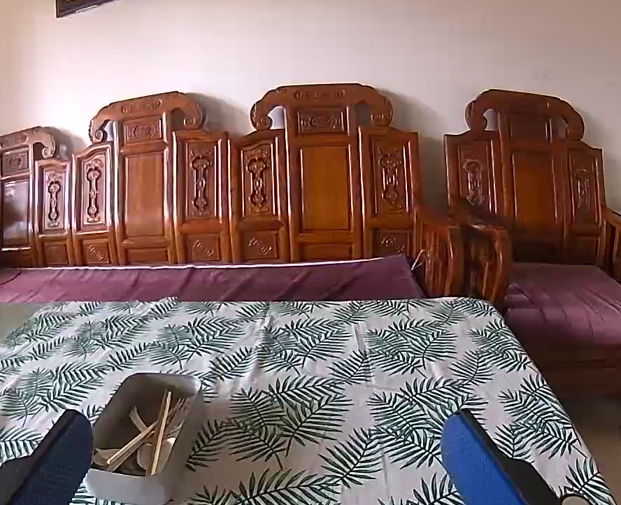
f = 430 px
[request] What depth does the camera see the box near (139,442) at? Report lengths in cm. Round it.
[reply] Around 48 cm.
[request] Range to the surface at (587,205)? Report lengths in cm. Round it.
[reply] Around 147 cm.
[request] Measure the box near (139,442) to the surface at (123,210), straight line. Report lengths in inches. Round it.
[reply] Around 53 in.
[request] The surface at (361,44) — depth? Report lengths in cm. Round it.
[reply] Around 150 cm.
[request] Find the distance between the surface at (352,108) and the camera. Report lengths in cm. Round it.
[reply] Around 153 cm.
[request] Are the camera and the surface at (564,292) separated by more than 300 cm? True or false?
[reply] False.
